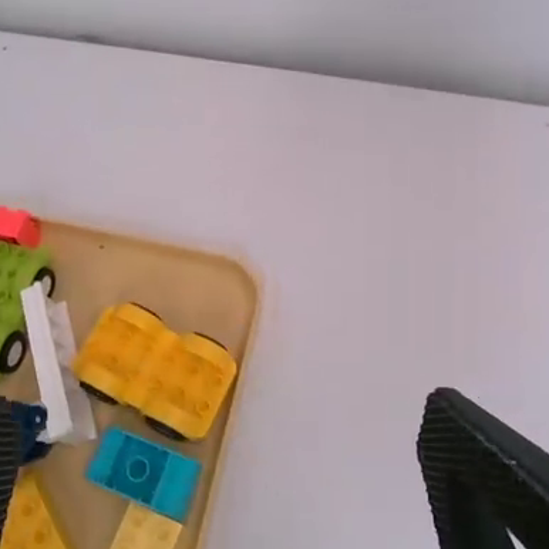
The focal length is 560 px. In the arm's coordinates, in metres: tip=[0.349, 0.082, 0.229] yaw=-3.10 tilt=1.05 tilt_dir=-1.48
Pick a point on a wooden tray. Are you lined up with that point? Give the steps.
Wooden tray: at (202, 293)
Where the gripper would land if lowered straight down: (258, 538)
Offset right in the image ≈ -0.031 m
Offset up in the image ≈ 0.149 m
Image right, in the arm's axes = (cos(yaw), sin(yaw)) = (cos(-3.10), sin(-3.10)) = (-0.999, -0.042)
Image up, in the arm's axes = (-sin(yaw), cos(yaw)) = (0.042, -0.999)
Move = offset right × image right + offset up × image up = -0.031 × (-0.999, -0.042) + 0.149 × (0.042, -0.999) = (0.037, -0.148) m
Goal = tip + move = (0.349, 0.082) + (0.037, -0.148) = (0.386, -0.066) m
Length of the move = √(0.037² + (-0.148)²) = 0.153 m
Lined up (within 0.02 m)? 0.153 ≥ 0.02, so no
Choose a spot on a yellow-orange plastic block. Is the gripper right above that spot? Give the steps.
Yellow-orange plastic block: at (145, 535)
Where the gripper would land if lowered straight down: (258, 538)
Offset right in the image ≈ -0.060 m
Offset up in the image ≈ 0.000 m
Image right, in the arm's axes = (cos(yaw), sin(yaw)) = (cos(-3.10), sin(-3.10)) = (-0.999, -0.042)
Image up, in the arm's axes = (-sin(yaw), cos(yaw)) = (0.042, -0.999)
Move = offset right × image right + offset up × image up = -0.060 × (-0.999, -0.042) + 0.000 × (0.042, -0.999) = (0.060, 0.003) m
Goal = tip + move = (0.349, 0.082) + (0.060, 0.003) = (0.409, 0.085) m
Length of the move = √(0.060² + 0.003²) = 0.060 m
Lined up (within 0.02 m)? 0.060 ≥ 0.02, so no
